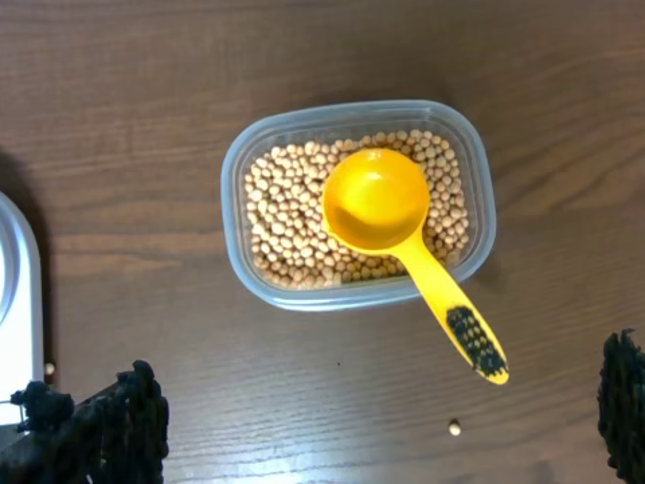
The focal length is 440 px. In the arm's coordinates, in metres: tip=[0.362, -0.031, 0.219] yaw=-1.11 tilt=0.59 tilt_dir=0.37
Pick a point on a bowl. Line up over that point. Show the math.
Bowl: pixel (328, 123)
Going straight down, the gripper lands at: (351, 336)
Error right in the image ≈ -0.016 m
Error up in the image ≈ 0.133 m
Image right, in the arm's axes = (cos(yaw), sin(yaw)) = (cos(-1.11), sin(-1.11)) = (0.445, -0.896)
Image up, in the arm's axes = (-sin(yaw), cos(yaw)) = (0.896, 0.445)
Move = error right × image right + error up × image up = -0.016 × (0.445, -0.896) + 0.133 × (0.896, 0.445) = (0.112, 0.074) m
New position = tip + move = (0.362, -0.031) + (0.112, 0.074) = (0.474, 0.043) m
Distance to move = √(0.112² + 0.074²) = 0.134 m
Lined up to begin with (within 0.02 m)? 0.134 ≥ 0.02, so no
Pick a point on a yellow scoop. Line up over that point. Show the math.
Yellow scoop: pixel (376, 190)
Going straight down, the gripper lands at: (351, 336)
Error right in the image ≈ 0.014 m
Error up in the image ≈ 0.093 m
Image right, in the arm's axes = (cos(yaw), sin(yaw)) = (cos(-1.11), sin(-1.11)) = (0.445, -0.896)
Image up, in the arm's axes = (-sin(yaw), cos(yaw)) = (0.896, 0.445)
Move = error right × image right + error up × image up = 0.014 × (0.445, -0.896) + 0.093 × (0.896, 0.445) = (0.090, 0.029) m
New position = tip + move = (0.362, -0.031) + (0.090, 0.029) = (0.452, -0.002) m
Distance to move = √(0.090² + 0.029²) = 0.095 m
Lined up to begin with (within 0.02 m)? 0.095 ≥ 0.02, so no
